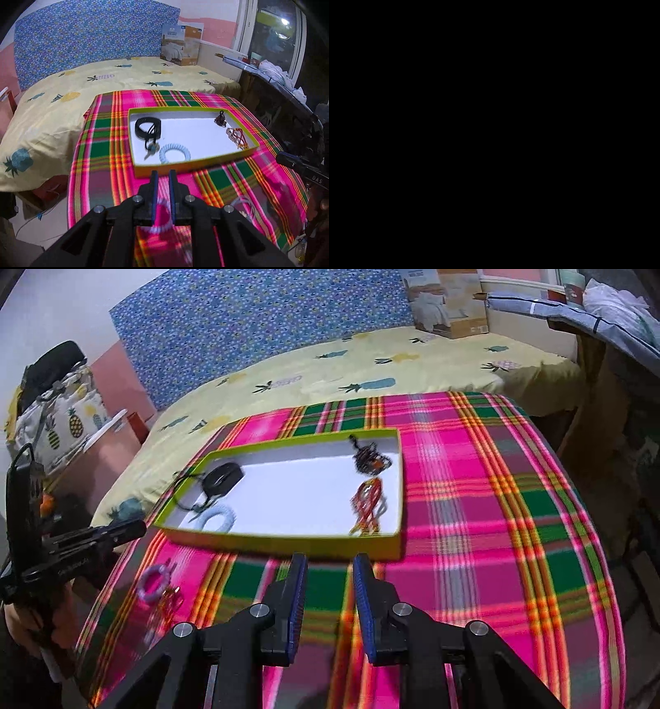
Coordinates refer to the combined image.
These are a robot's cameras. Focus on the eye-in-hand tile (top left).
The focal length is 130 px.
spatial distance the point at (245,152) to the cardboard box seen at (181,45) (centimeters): 137.8
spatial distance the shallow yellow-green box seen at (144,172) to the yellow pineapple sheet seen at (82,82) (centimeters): 79.1
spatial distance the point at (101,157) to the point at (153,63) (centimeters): 128.8
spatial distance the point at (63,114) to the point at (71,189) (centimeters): 38.1
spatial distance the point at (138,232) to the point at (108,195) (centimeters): 6.7
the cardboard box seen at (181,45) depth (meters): 1.086
